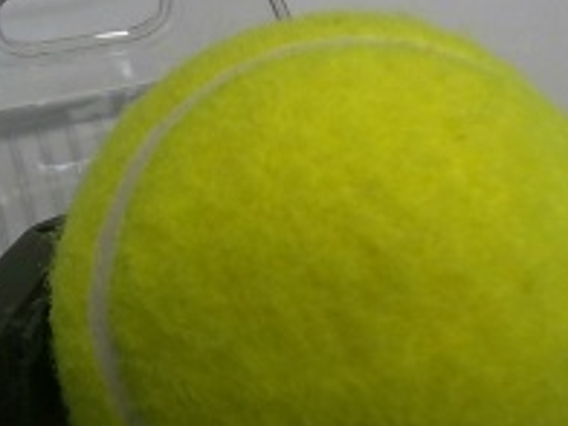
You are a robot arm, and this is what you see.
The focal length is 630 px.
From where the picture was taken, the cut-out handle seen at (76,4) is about 0.249 meters away.
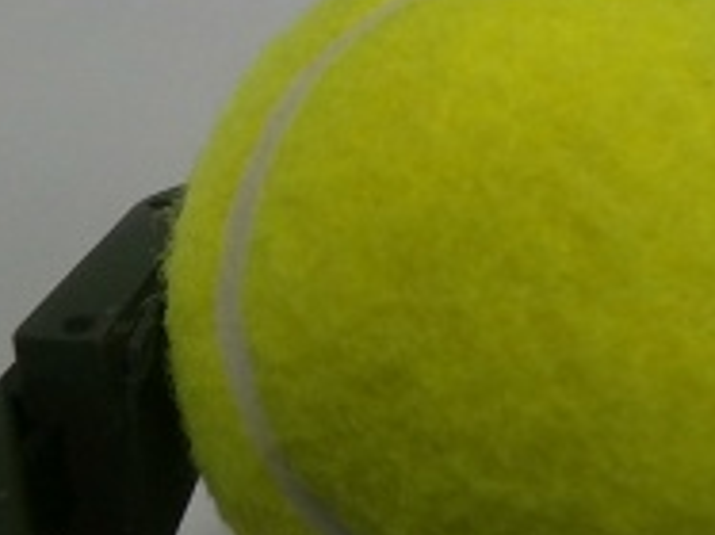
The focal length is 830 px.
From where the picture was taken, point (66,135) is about 0.192 meters away.
